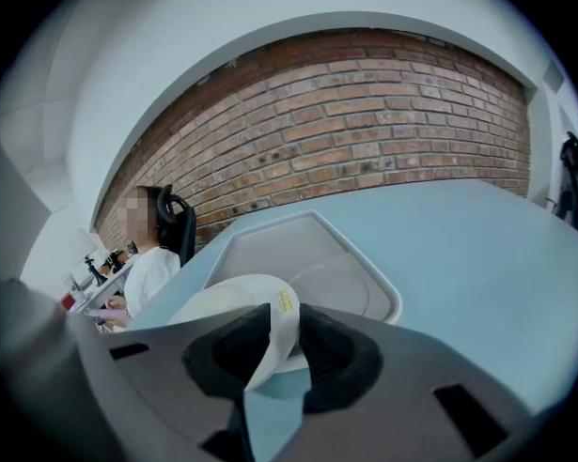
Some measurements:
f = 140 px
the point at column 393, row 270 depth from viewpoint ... 16.7 cm
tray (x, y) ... column 315, row 255
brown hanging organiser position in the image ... not in view
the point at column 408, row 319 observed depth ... 10.6 cm
